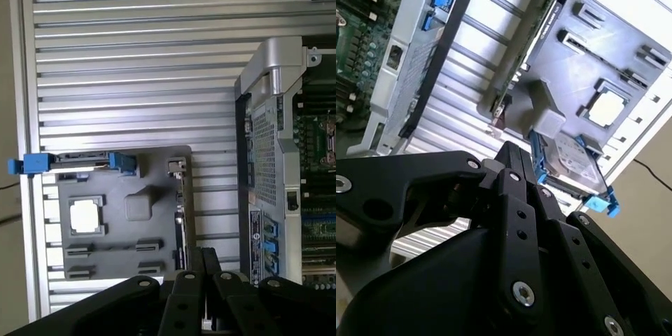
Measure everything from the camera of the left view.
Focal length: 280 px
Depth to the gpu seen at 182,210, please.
around 15 in

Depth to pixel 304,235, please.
around 17 in

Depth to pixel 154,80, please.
around 18 in

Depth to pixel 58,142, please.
around 18 in

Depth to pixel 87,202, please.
around 17 in

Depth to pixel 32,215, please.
around 18 in

